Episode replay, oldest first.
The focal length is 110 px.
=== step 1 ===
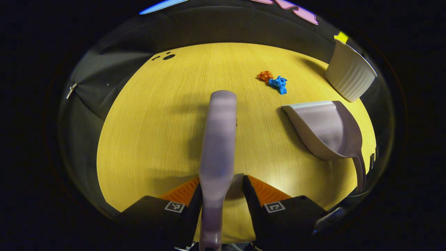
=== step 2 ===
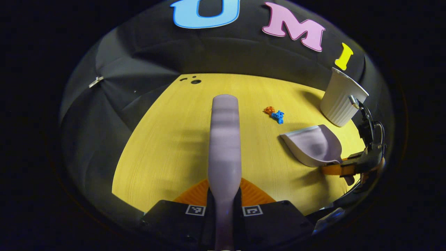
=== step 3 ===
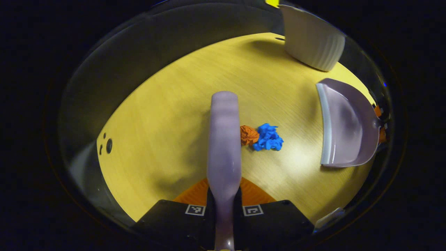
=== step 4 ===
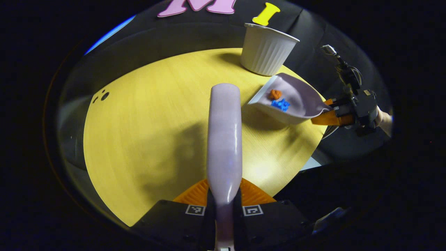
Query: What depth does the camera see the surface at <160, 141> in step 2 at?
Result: 28 centimeters
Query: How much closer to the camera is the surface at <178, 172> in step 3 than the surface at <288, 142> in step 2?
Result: 10 centimeters
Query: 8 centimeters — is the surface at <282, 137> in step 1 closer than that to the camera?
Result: no
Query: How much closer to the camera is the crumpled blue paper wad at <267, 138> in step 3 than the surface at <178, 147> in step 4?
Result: 8 centimeters
